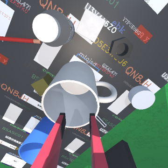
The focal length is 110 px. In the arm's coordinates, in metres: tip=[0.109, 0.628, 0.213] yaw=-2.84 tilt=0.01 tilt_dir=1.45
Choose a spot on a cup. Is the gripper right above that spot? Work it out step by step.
Cup: pixel (35, 136)
Going straight down, the gripper lands at: (81, 78)
Error right in the image ~ -0.098 m
Error up in the image ~ -0.108 m
Image right, in the arm's axes = (cos(yaw), sin(yaw)) = (cos(-2.84), sin(-2.84)) = (-0.955, -0.297)
Image up, in the arm's axes = (-sin(yaw), cos(yaw)) = (0.297, -0.955)
Move = error right * image right + error up * image up = -0.098 * (-0.955, -0.297) + (-0.108) * (0.297, -0.955) = (0.062, 0.132) m
New position = tip + move = (0.109, 0.628) + (0.062, 0.132) = (0.171, 0.760) m
Length of the move = sqrt(0.062**2 + 0.132**2) = 0.146 m
Lined up (within 0.02 m)? 0.146 >= 0.02, so no
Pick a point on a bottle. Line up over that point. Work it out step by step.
Bottle: pixel (53, 29)
Going straight down, the gripper lands at: (81, 78)
Error right in the image ~ -0.028 m
Error up in the image ~ 0.102 m
Image right, in the arm's axes = (cos(yaw), sin(yaw)) = (cos(-2.84), sin(-2.84)) = (-0.955, -0.297)
Image up, in the arm's axes = (-sin(yaw), cos(yaw)) = (0.297, -0.955)
Move = error right * image right + error up * image up = -0.028 * (-0.955, -0.297) + 0.102 * (0.297, -0.955) = (0.057, -0.089) m
New position = tip + move = (0.109, 0.628) + (0.057, -0.089) = (0.166, 0.539) m
Length of the move = sqrt(0.057**2 + (-0.089)**2) = 0.106 m
Already lined up (within 0.02 m)? 0.106 >= 0.02, so no
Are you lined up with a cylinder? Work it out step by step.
Cylinder: pixel (141, 97)
Going straight down, the gripper lands at: (81, 78)
Error right in the image ~ 0.137 m
Error up in the image ~ -0.037 m
Image right, in the arm's axes = (cos(yaw), sin(yaw)) = (cos(-2.84), sin(-2.84)) = (-0.955, -0.297)
Image up, in the arm's axes = (-sin(yaw), cos(yaw)) = (0.297, -0.955)
Move = error right * image right + error up * image up = 0.137 * (-0.955, -0.297) + (-0.037) * (0.297, -0.955) = (-0.142, -0.005) m
New position = tip + move = (0.109, 0.628) + (-0.142, -0.005) = (-0.033, 0.623) m
Length of the move = sqrt((-0.142)**2 + (-0.005)**2) = 0.142 m
Lined up (within 0.02 m)? 0.142 >= 0.02, so no
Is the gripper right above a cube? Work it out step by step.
Cube: pixel (42, 84)
Going straight down, the gripper lands at: (81, 78)
Error right in the image ~ -0.084 m
Error up in the image ~ -0.002 m
Image right, in the arm's axes = (cos(yaw), sin(yaw)) = (cos(-2.84), sin(-2.84)) = (-0.955, -0.297)
Image up, in the arm's axes = (-sin(yaw), cos(yaw)) = (0.297, -0.955)
Move = error right * image right + error up * image up = -0.084 * (-0.955, -0.297) + (-0.002) * (0.297, -0.955) = (0.080, 0.027) m
New position = tip + move = (0.109, 0.628) + (0.080, 0.027) = (0.189, 0.655) m
Length of the move = sqrt(0.080**2 + 0.027**2) = 0.084 m
Lined up (within 0.02 m)? 0.084 >= 0.02, so no
